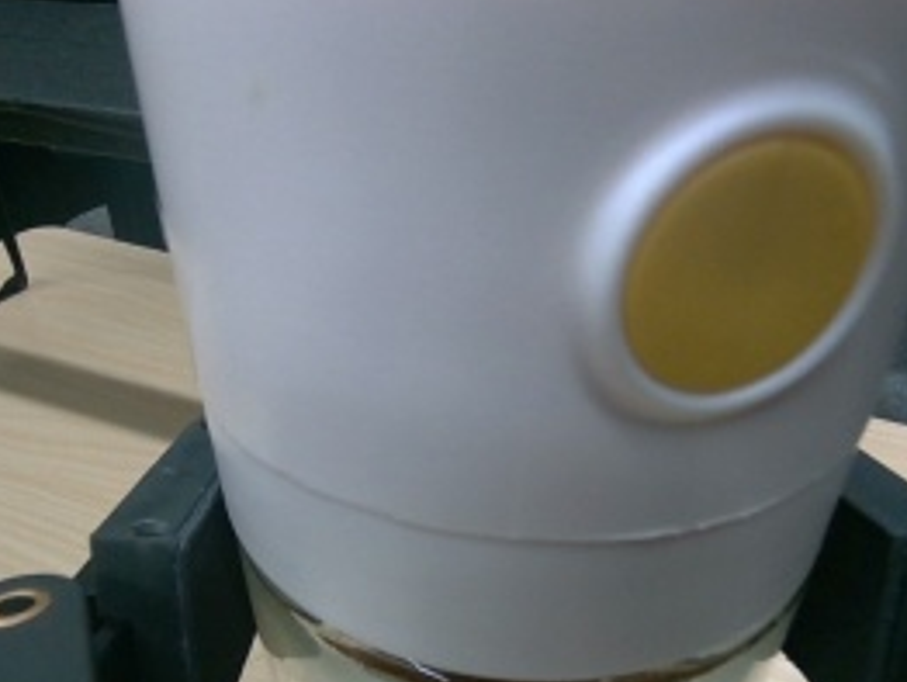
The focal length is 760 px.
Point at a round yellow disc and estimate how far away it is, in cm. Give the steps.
Position in the image: (752, 261)
Edges: (643, 366), (858, 150)
Size in pixels = sqrt((858 - 643)^2 + (366 - 150)^2) = 305 px
Real size: about 1.8 cm
Depth = focal length * real size / size in pixels = 760 * 1.8 / 305 = 4.5 cm
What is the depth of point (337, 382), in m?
0.052
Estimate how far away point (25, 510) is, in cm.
34.4
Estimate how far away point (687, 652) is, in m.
0.065
